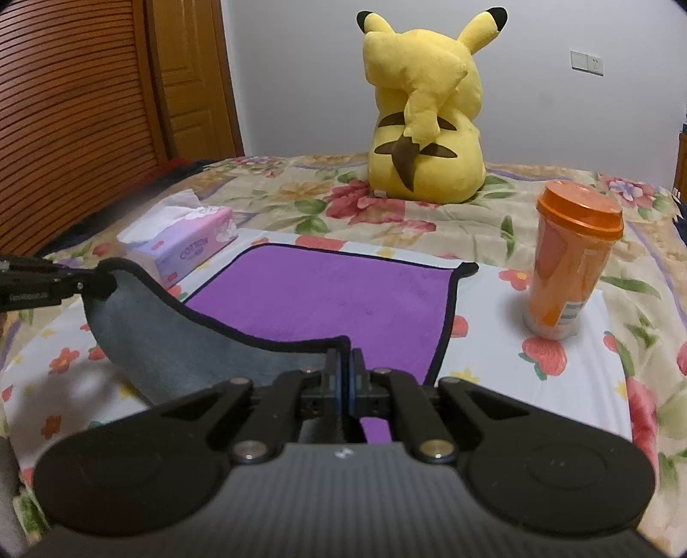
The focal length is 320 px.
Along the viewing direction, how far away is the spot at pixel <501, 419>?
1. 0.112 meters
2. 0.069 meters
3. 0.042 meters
2
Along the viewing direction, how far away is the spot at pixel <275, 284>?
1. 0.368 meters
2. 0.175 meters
1
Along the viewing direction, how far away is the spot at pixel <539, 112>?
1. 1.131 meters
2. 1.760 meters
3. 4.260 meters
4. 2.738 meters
1
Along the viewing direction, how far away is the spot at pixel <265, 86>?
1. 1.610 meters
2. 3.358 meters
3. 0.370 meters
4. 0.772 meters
1
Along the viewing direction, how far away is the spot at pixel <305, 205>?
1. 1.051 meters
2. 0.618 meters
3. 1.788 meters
2
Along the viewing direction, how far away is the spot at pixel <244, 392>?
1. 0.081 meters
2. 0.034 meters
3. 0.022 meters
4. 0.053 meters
1
